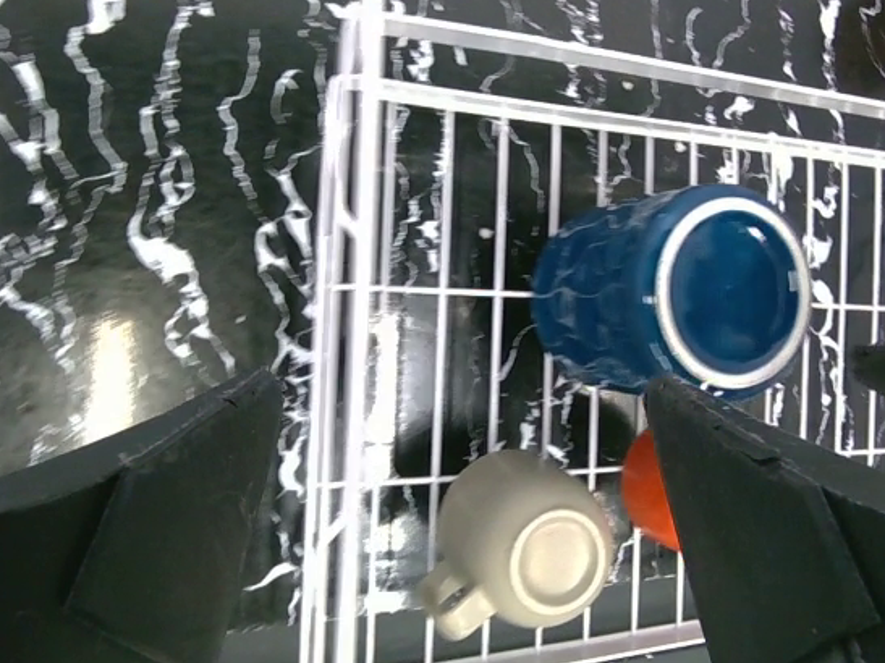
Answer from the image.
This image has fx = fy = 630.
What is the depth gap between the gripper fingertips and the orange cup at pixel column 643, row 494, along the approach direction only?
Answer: 4.3 cm or so.
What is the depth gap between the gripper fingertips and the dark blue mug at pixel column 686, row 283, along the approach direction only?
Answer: 7.0 cm or so.
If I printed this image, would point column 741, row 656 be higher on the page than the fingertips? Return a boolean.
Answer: False.
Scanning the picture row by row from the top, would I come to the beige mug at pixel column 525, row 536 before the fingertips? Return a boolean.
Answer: False.
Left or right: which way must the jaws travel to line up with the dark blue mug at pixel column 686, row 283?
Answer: Pretty sure it's right.
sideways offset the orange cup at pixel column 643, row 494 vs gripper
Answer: Approximately 8.0 cm to the right.
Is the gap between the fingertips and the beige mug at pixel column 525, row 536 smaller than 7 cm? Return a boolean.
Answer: False
